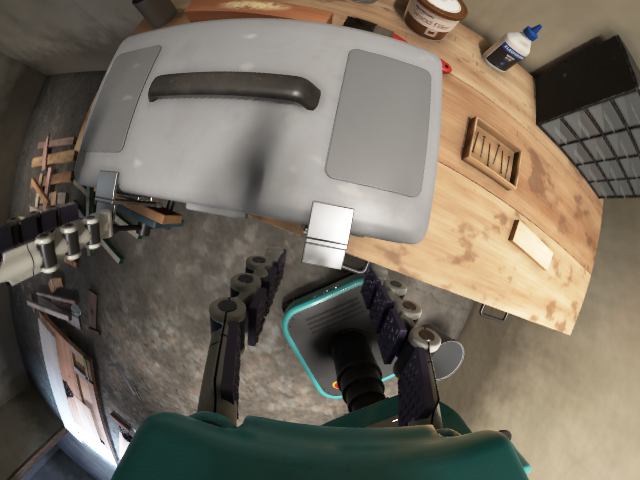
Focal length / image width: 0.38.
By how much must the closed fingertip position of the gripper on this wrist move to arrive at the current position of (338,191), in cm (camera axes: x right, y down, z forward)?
(1.1, -6.4, 3.3)

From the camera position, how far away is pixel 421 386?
6.6cm

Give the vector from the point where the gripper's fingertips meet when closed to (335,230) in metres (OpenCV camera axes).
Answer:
(0.008, -0.034, 0.031)

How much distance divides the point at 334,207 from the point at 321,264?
0.04 metres

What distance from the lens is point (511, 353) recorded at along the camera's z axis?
0.81 m

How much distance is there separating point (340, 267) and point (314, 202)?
0.175 feet

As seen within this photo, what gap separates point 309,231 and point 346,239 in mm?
28

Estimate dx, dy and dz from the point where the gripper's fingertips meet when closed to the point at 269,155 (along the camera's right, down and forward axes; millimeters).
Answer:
(-42, -93, 30)

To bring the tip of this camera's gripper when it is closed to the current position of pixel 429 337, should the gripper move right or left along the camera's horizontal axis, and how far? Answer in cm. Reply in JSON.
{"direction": "right", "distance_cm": 4.3}

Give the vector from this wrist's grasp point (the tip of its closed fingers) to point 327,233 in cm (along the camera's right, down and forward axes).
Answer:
(0.2, -3.2, 3.1)

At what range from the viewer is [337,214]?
0.18 metres

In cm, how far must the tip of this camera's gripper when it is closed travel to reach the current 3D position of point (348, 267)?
33.4

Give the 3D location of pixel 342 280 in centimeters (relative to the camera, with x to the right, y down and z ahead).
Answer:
(9.9, 17.8, 104.6)

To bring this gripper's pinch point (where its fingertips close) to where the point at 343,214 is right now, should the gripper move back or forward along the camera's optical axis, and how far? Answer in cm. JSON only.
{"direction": "forward", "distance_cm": 3.1}

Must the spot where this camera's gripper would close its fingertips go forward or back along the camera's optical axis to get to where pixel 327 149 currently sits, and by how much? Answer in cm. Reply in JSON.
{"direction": "forward", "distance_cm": 3.1}

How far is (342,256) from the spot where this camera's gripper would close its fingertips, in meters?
0.04

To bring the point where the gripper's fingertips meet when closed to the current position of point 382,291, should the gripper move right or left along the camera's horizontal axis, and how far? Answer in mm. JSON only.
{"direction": "right", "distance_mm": 31}

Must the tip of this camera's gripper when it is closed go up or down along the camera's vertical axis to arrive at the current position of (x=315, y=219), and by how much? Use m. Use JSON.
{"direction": "up", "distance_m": 0.042}

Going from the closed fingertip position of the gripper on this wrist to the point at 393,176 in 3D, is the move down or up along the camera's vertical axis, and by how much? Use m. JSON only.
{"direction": "up", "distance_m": 0.077}

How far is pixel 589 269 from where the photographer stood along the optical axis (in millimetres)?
396
